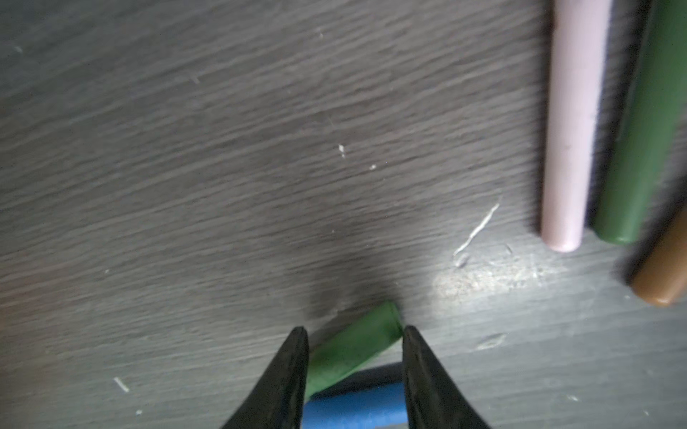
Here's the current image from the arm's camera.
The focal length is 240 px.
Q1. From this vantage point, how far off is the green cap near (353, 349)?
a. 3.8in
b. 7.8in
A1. a.

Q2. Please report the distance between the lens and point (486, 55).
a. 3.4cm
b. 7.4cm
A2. b.

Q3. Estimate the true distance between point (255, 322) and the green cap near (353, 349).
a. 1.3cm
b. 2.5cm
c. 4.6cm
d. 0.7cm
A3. c.

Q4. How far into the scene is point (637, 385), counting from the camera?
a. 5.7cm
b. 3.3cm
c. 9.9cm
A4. c.

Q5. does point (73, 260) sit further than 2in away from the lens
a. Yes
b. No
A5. a.

